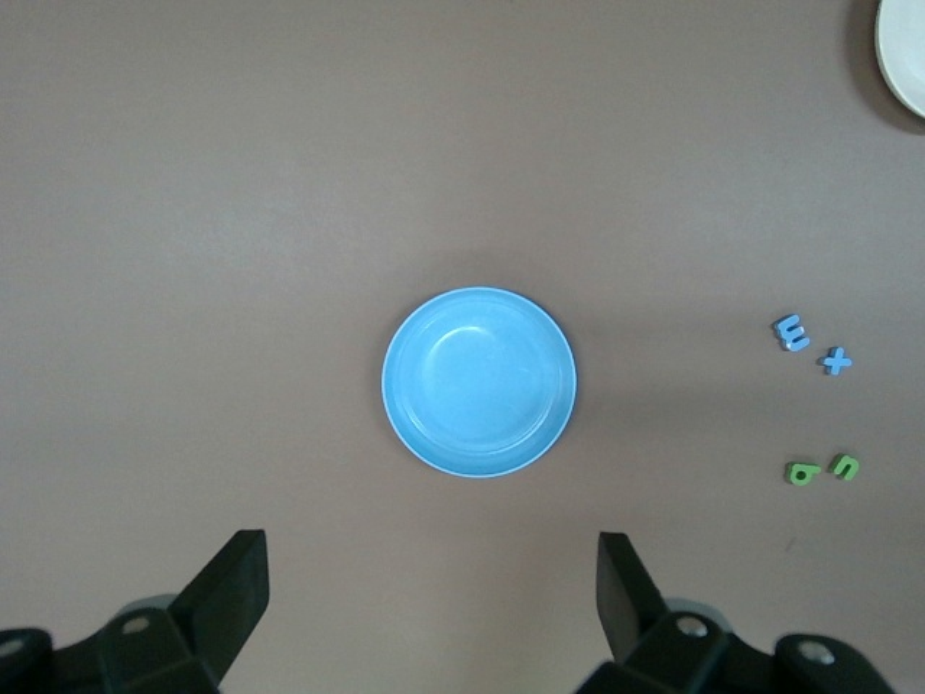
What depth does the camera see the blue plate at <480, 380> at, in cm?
The distance from the camera to the blue plate at <480, 380> is 59.6cm.
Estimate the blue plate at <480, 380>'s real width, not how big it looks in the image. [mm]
The width of the blue plate at <480, 380> is 201mm.
